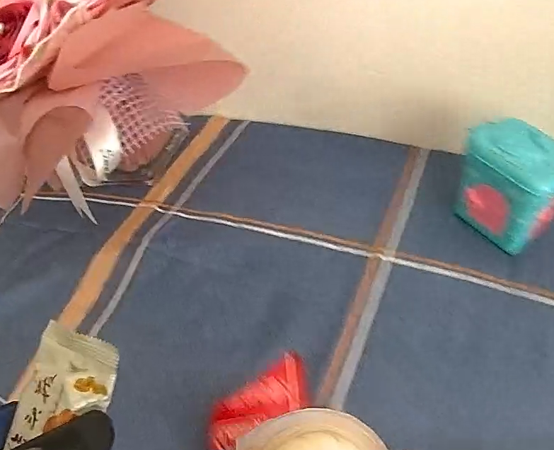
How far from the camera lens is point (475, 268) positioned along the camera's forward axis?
0.323 m

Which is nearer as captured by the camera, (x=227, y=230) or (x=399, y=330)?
(x=399, y=330)

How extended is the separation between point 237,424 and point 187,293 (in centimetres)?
14.4

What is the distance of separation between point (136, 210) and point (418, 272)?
0.268 meters

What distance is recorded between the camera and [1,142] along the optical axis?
0.312 metres

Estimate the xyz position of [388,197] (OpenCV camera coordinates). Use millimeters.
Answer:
(99, -27, 387)

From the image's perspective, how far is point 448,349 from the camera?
0.905 feet

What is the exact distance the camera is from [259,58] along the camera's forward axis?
447 millimetres

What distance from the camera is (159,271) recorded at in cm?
35.7

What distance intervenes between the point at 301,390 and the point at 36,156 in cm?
28.7

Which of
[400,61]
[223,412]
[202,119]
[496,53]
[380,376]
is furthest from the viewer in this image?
[202,119]

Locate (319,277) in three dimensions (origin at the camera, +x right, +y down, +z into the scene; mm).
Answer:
(32, 40, 330)

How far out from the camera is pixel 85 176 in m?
0.332

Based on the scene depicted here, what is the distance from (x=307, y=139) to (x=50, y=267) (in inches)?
11.39

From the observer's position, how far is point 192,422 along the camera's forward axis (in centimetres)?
26.3

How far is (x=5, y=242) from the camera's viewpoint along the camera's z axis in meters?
0.425

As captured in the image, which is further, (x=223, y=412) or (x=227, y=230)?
(x=227, y=230)

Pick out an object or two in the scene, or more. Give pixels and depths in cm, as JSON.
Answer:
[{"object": "pink bouquet", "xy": [47, 34], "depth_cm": 25.6}]
